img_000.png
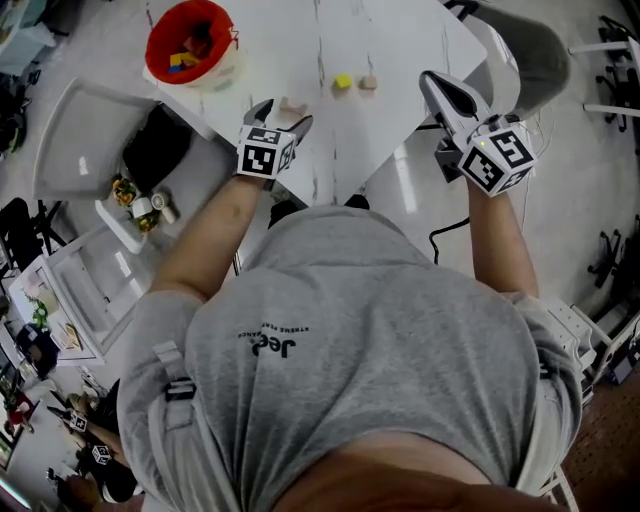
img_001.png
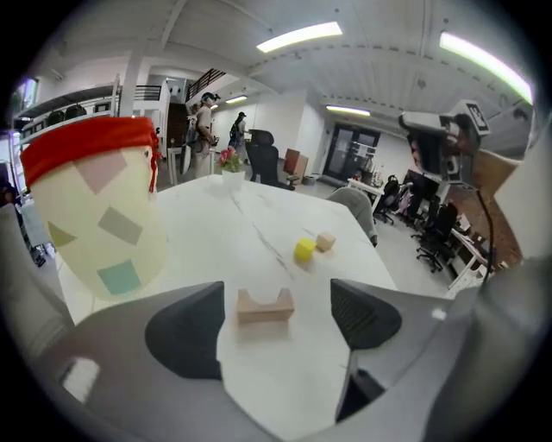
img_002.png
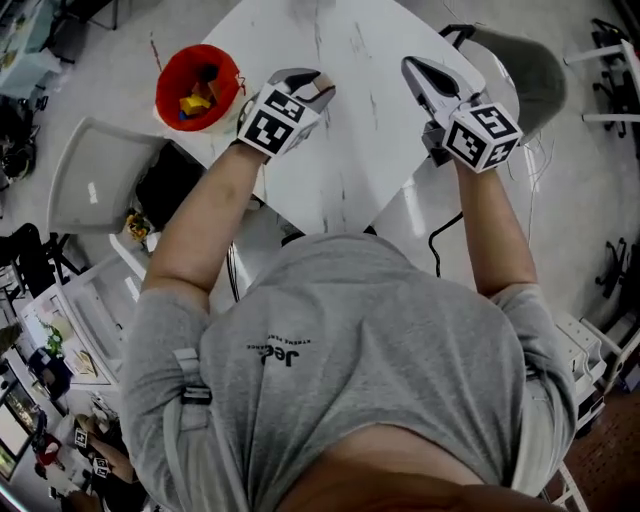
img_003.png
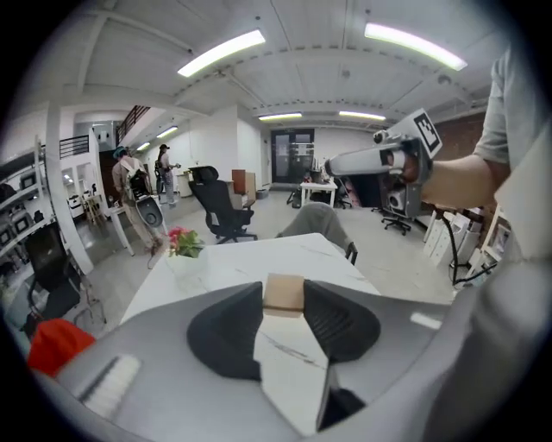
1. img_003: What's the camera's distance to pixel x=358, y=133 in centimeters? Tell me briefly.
398.0 centimetres, roughly.
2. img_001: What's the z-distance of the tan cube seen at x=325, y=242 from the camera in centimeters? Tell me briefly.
Somewhere near 26.3 centimetres.
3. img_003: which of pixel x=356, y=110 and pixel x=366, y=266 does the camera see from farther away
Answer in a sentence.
I'd go with pixel x=356, y=110.
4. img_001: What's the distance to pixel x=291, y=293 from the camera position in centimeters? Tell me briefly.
Maybe 17.3 centimetres.
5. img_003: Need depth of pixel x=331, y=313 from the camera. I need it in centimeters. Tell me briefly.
7.3 centimetres, roughly.
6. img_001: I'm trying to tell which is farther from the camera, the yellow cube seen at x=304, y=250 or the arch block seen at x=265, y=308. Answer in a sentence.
That would be the yellow cube.
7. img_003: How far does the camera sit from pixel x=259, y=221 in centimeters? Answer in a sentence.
Pixel x=259, y=221 sits about 268.6 centimetres away.
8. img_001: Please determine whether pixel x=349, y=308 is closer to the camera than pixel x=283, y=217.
yep
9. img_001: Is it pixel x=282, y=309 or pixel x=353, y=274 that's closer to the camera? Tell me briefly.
Pixel x=282, y=309.
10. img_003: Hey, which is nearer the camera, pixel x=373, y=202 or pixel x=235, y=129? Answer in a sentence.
The closer one is pixel x=373, y=202.
